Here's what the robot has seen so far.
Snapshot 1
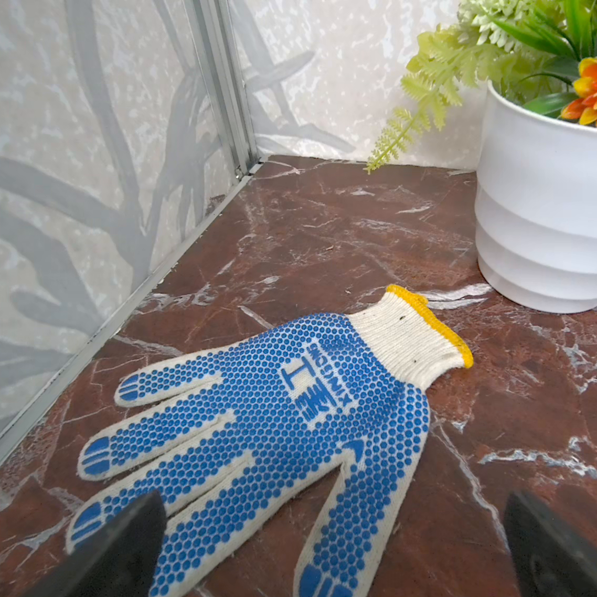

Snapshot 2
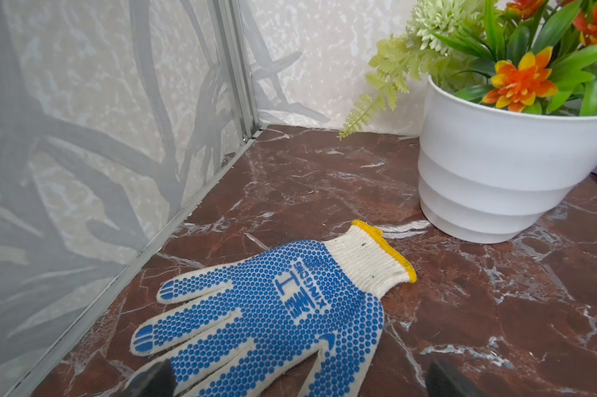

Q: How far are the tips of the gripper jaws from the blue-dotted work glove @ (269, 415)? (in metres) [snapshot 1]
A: 0.107 metres
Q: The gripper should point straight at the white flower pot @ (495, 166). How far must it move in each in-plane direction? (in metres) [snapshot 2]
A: 0.130 metres to the right / 0.043 metres up
